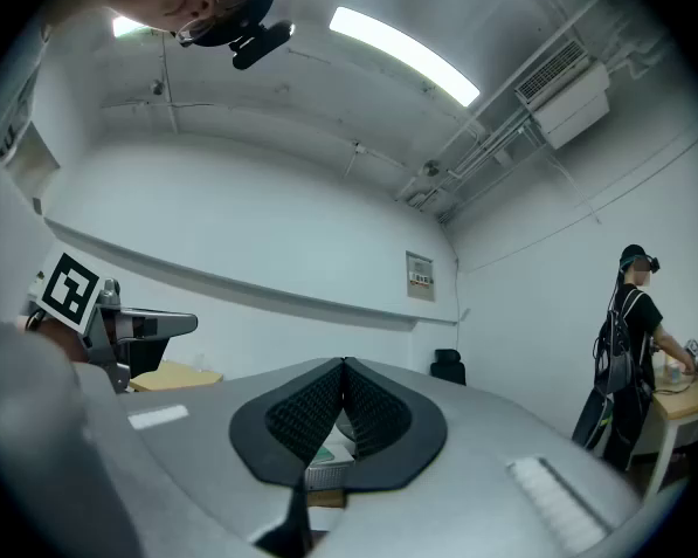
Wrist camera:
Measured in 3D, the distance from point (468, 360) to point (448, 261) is 1.27 m.
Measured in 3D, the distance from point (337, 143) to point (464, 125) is 1.27 m.
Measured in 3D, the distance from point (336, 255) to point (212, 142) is 1.97 m.
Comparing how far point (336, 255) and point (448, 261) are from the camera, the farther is point (448, 261).
